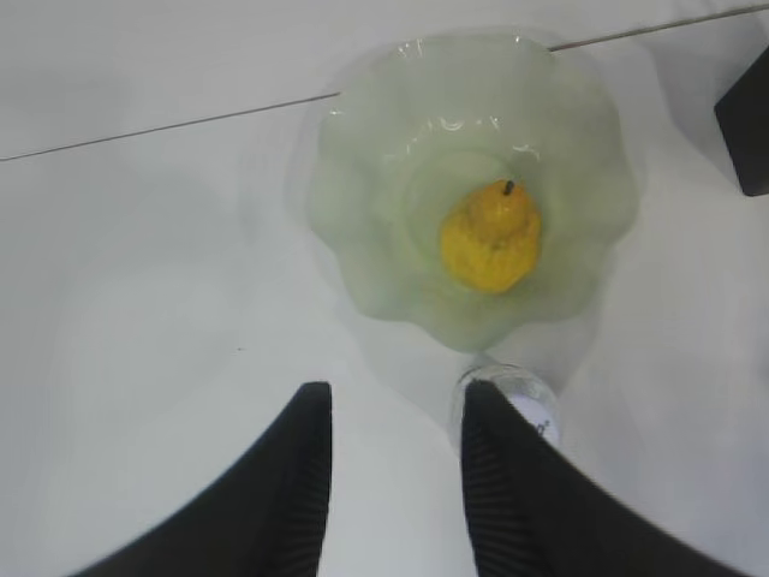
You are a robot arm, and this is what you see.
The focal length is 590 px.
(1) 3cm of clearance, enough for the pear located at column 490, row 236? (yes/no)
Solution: no
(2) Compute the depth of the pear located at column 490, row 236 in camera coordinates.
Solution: approx. 368mm
